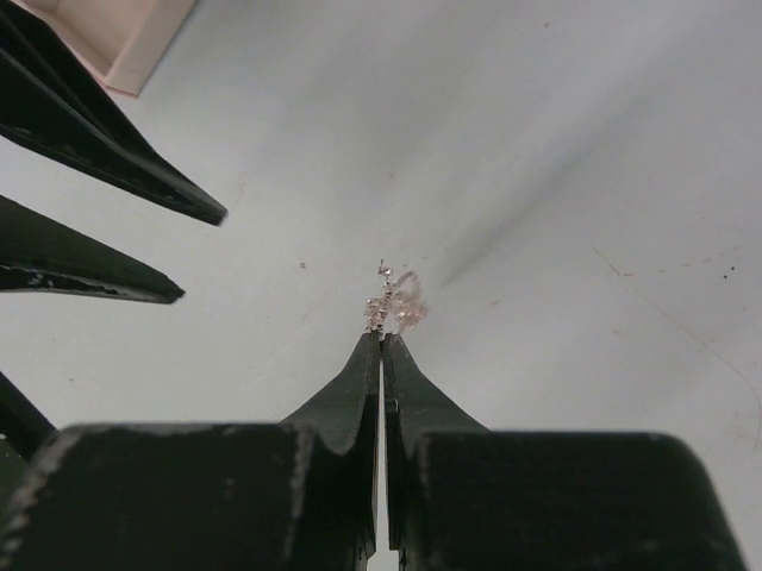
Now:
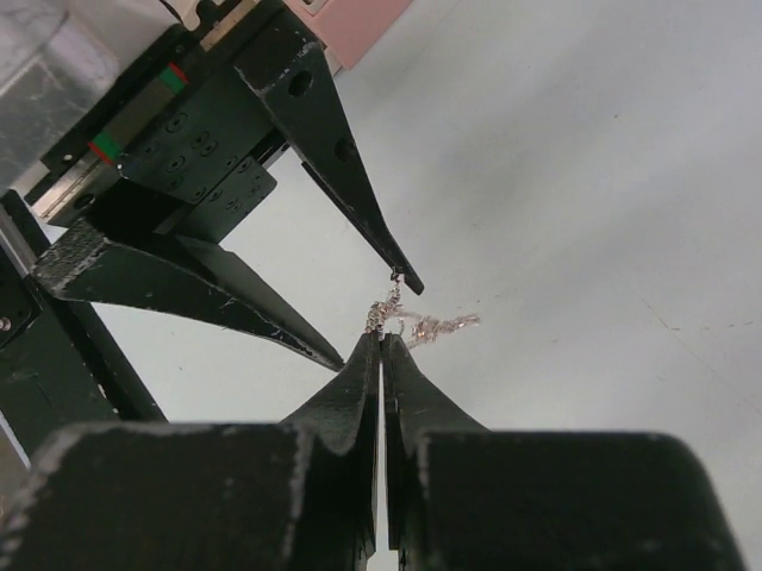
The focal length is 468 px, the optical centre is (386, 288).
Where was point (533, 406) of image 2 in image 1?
[479, 377]
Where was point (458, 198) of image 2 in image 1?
[370, 143]
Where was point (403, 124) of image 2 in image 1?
[293, 56]
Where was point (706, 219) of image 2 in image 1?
[656, 144]
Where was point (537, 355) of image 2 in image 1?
[478, 320]
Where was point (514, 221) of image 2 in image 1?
[438, 166]
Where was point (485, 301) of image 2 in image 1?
[413, 264]
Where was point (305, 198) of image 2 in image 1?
[187, 160]
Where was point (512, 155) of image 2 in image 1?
[428, 84]
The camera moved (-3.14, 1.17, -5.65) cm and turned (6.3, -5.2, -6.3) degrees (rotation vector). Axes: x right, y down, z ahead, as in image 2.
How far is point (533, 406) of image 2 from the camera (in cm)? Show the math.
Match in image 1: (479, 377)
Lens distortion: small
With the camera's turn undone = (479, 377) rotated by (-6.3, 5.2, 6.3) degrees = (514, 447)
Disparity in y = 447 − 406 = 41 px
Pixels from centre = 447 − 288 = 159 px
Depth = (focal length × move down − pixels from centre × move ahead) / disparity = (468 × 1.17 − 159 × (-5.65)) / 41 = (547.56 − (-898.35)) / 41 = 1445.91 / 41 = 35.3 cm
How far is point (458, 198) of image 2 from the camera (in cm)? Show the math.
Match in image 1: (370, 143)
Lens distortion: small
With the camera's turn undone = (370, 143) rotated by (-6.3, 5.2, 6.3) degrees = (425, 199)
Disparity in x = 425 − 458 = -33 px
Pixels from centre = 425 − 386 = 39 px
Depth = (focal length × move right − pixels from centre × move ahead) / disparity = (468 × (-3.14) − 39 × (-5.65)) / (-33) = (-1469.52 − (-220.35)) / (-33) = -1249.17 / (-33) = 37.9 cm
